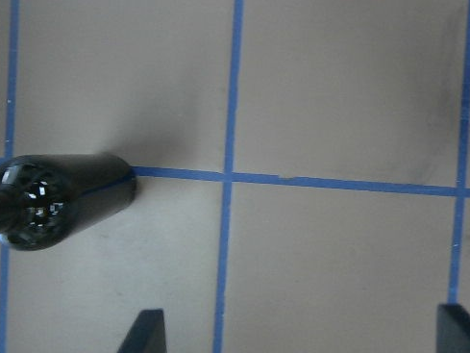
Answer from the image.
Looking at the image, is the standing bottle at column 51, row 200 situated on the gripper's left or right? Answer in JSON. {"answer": "left"}
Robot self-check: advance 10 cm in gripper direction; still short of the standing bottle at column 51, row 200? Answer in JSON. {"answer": true}
